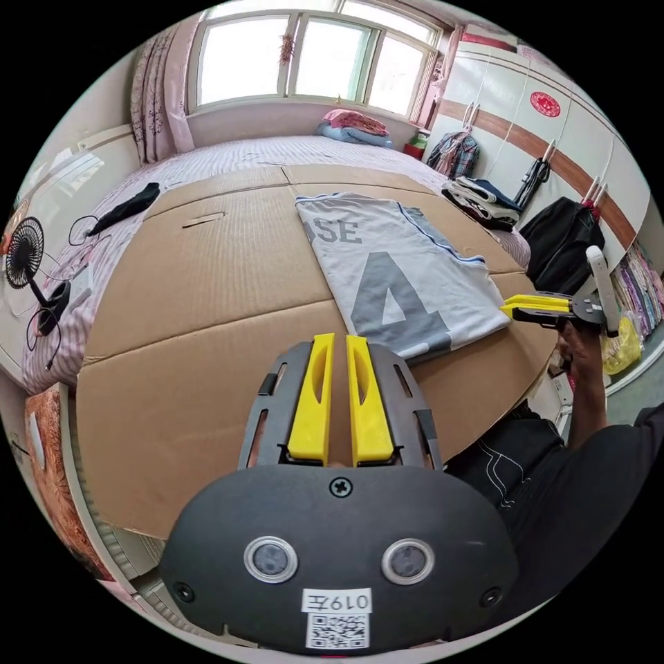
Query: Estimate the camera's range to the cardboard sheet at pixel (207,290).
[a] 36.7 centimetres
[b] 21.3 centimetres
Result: a
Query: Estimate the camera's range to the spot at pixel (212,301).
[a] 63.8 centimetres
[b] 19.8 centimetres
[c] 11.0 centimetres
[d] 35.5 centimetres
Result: d
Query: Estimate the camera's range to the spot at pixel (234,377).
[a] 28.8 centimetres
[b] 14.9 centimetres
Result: a
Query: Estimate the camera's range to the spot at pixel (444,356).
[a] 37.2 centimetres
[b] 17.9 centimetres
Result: a
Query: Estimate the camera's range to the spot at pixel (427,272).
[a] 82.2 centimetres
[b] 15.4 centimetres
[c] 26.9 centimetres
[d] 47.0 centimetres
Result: d
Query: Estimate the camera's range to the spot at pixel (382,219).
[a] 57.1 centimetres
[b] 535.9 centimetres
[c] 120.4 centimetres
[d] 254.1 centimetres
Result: a
